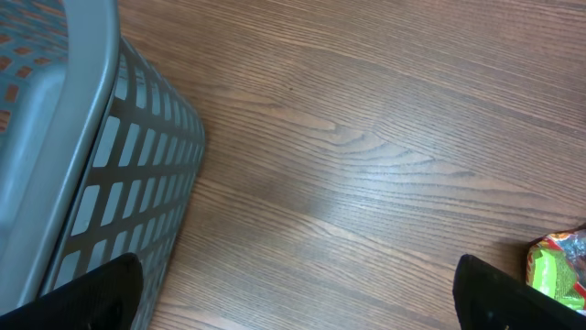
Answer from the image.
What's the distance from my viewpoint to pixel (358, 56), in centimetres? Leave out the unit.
38.7
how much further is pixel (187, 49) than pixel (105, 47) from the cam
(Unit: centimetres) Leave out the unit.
26.7
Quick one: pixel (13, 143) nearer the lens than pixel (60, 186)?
no
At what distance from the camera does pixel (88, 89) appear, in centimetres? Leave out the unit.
13.0
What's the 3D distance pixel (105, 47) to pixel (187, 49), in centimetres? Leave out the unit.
29.2
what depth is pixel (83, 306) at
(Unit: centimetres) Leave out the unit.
6.9
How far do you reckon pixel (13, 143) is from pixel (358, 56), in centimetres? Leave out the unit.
44.6
